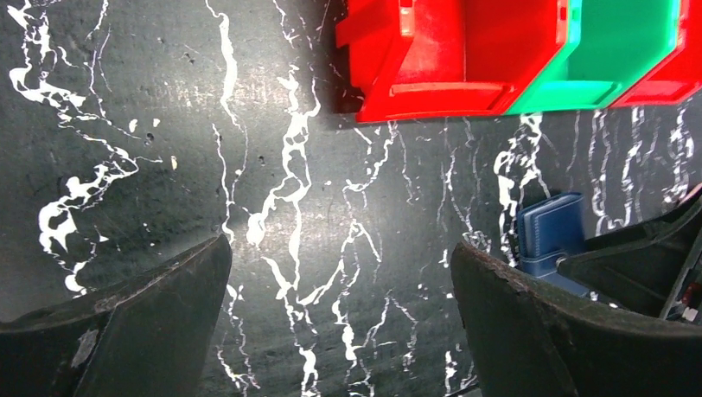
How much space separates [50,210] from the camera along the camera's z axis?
0.628 feet

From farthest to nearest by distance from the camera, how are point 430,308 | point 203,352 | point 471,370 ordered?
point 471,370, point 430,308, point 203,352

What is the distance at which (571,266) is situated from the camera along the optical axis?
323 millimetres

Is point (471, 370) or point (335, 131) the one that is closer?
point (335, 131)

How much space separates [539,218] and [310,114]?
0.749ft

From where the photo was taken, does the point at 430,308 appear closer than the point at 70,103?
No

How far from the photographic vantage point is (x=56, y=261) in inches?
7.69

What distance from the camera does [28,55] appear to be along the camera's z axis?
0.586 feet

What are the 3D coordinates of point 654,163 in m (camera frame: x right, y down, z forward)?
(0.349, -0.041, 0.433)

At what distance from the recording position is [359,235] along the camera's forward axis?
0.275 m

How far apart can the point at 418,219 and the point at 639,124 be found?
301 millimetres

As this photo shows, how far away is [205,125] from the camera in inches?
8.62

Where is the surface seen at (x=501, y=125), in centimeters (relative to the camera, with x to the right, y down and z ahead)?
(12.9, -6.2, 32.1)

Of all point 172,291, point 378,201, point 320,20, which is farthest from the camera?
point 378,201

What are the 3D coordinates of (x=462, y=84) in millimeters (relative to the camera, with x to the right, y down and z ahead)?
(71, -73, 241)

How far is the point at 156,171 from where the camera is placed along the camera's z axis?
0.211 m

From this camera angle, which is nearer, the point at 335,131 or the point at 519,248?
the point at 335,131

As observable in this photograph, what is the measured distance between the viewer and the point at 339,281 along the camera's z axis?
0.897 ft

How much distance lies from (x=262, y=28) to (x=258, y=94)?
40 mm

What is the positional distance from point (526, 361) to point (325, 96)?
0.201m

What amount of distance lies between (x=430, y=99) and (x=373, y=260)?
0.124 meters

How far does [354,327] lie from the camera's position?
284 mm
